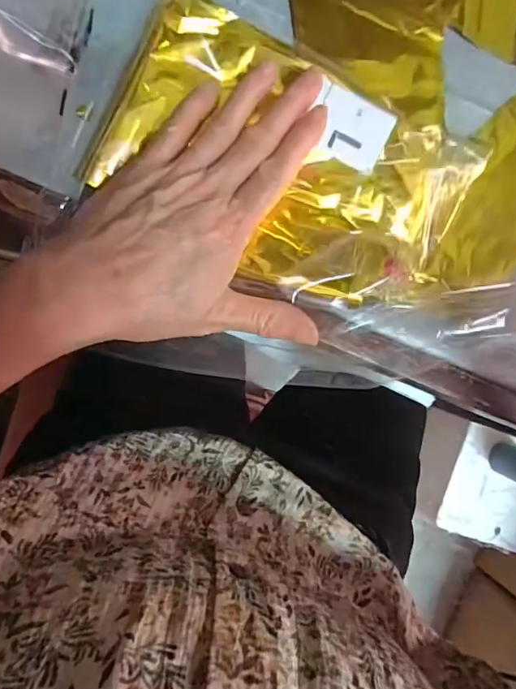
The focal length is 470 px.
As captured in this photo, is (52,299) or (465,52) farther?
(465,52)

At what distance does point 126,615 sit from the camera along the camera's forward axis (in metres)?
0.214

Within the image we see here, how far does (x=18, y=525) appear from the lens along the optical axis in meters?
0.255

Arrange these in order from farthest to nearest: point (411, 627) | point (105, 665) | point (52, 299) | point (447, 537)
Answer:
point (447, 537)
point (411, 627)
point (52, 299)
point (105, 665)

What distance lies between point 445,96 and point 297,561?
348mm

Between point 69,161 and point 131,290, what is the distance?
95mm

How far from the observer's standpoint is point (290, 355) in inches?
22.89

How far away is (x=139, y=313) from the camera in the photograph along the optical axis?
0.794 feet

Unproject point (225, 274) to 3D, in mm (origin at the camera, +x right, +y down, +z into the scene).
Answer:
(-18, -39, 261)

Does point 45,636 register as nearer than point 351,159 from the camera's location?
Yes

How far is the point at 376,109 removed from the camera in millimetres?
284

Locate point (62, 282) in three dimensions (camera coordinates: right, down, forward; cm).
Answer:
(-9.4, -3.0, 22.8)

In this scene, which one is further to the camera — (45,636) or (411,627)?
(411,627)

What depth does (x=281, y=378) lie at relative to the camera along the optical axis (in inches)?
23.06

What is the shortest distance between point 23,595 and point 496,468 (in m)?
0.933

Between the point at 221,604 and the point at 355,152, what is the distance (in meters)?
0.263

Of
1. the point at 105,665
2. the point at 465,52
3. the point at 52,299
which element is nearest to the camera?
the point at 105,665

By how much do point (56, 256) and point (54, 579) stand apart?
0.153m

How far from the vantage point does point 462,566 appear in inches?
43.91

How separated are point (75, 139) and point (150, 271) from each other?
0.100 metres

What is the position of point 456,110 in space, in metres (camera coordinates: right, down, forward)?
(0.137, -0.162, 0.320)

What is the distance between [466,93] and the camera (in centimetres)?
32.1

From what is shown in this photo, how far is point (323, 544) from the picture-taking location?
365 mm
